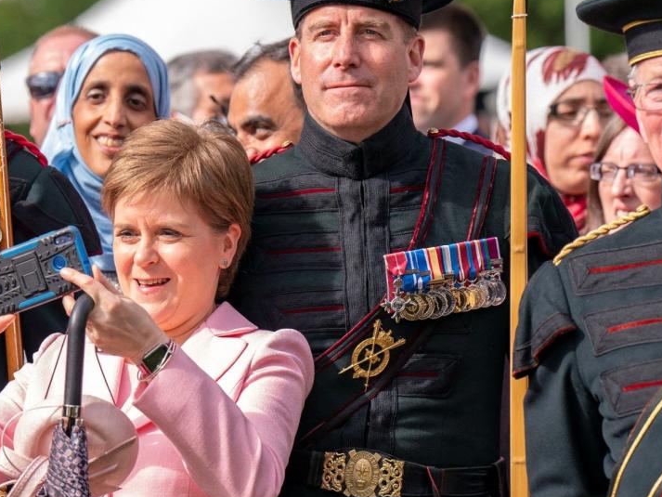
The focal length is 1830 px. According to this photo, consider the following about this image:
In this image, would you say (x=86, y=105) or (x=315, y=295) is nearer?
(x=315, y=295)

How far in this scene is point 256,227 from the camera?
16.6 ft

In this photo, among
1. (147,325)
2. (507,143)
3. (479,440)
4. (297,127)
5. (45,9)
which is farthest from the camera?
(45,9)

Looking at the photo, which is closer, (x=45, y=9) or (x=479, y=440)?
(x=479, y=440)

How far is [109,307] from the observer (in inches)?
155

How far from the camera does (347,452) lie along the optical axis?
4.84 m

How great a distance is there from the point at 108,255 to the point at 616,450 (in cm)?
238

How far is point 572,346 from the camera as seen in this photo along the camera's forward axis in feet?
15.2

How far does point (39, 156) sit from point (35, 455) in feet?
4.71

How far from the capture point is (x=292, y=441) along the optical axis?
14.8 ft

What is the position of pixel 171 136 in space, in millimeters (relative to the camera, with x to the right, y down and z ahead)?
(-406, -286, 4666)

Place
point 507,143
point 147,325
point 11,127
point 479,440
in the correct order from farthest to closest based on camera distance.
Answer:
1. point 11,127
2. point 507,143
3. point 479,440
4. point 147,325

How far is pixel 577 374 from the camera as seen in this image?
463cm

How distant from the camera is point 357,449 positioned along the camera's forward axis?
15.9ft

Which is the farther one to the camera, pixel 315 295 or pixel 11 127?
pixel 11 127

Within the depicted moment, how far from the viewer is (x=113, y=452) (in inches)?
159

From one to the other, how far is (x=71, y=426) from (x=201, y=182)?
40.2 inches

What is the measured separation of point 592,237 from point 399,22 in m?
0.86

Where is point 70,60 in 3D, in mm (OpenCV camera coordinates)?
(-1035, -745, 7261)

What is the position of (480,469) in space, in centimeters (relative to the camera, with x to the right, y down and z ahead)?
(40, 59, 494)

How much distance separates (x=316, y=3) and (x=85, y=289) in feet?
4.95

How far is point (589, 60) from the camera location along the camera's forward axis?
808 centimetres

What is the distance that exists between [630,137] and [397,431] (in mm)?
2460
